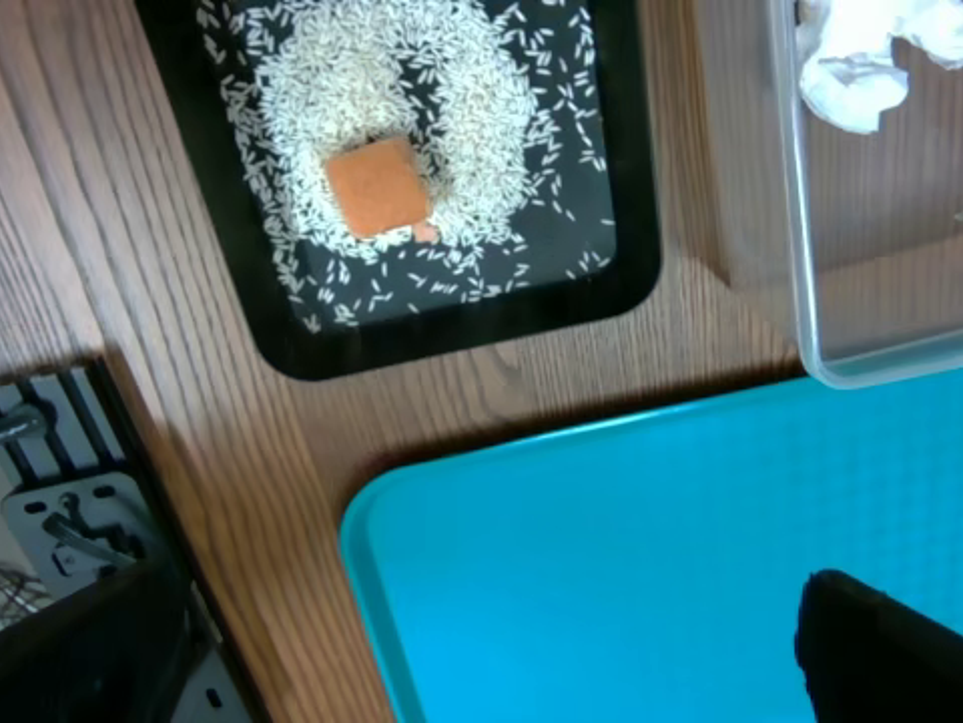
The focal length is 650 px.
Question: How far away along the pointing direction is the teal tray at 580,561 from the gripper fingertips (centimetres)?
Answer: 23.1 centimetres.

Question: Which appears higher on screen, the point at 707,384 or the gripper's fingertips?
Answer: The point at 707,384.

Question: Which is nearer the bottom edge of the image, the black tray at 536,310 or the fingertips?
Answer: The fingertips.

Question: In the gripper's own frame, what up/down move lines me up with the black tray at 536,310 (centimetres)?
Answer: 4.8 centimetres down.

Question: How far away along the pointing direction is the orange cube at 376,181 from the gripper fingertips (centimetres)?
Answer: 21.5 centimetres.

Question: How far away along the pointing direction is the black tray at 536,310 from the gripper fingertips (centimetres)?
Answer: 23.4 centimetres.

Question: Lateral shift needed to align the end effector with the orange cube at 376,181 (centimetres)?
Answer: 5.0 centimetres left.

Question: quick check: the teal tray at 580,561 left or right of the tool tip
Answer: Right.

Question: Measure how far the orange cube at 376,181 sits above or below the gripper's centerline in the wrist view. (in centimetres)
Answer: 1.9 centimetres up.

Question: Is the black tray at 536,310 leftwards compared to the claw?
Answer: No.

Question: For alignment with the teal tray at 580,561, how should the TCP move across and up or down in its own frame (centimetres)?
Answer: 5.4 centimetres right / 20.9 centimetres down.

